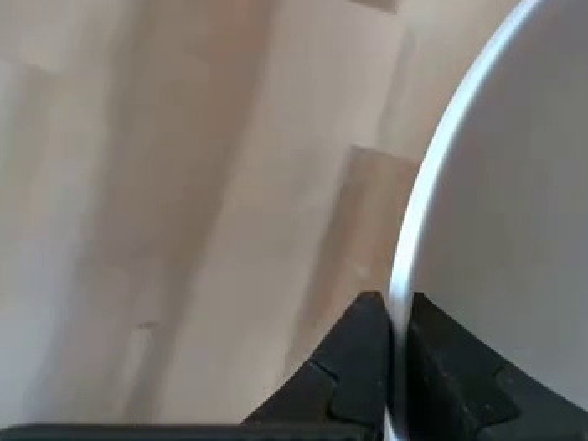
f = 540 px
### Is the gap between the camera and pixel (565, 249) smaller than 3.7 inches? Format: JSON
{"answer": false}

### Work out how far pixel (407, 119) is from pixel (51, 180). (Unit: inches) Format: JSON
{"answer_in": 4.3}

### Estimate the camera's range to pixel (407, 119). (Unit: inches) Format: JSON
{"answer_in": 6.4}

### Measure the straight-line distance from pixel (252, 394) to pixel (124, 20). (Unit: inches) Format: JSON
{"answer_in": 4.7}

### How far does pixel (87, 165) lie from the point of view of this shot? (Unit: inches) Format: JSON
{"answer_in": 6.7}

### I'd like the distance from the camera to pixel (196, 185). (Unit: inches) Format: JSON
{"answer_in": 6.6}

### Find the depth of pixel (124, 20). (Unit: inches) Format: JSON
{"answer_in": 6.6}

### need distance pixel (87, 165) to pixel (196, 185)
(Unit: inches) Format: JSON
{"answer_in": 1.3}

